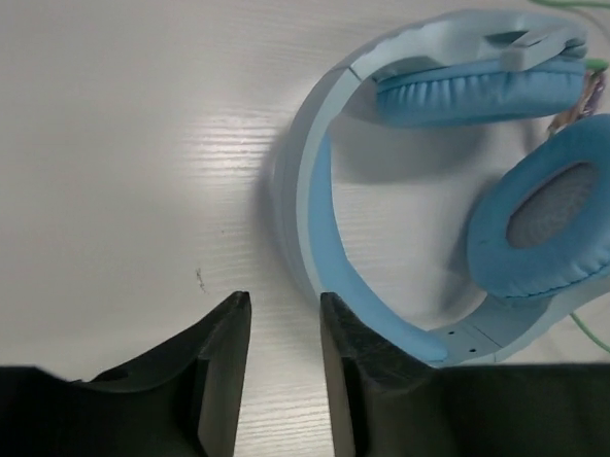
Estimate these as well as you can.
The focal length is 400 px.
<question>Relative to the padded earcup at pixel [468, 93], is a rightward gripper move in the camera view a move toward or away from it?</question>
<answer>toward</answer>
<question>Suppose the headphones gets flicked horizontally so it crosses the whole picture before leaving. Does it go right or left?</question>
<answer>left</answer>
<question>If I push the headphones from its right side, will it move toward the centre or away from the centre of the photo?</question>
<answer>toward the centre</answer>
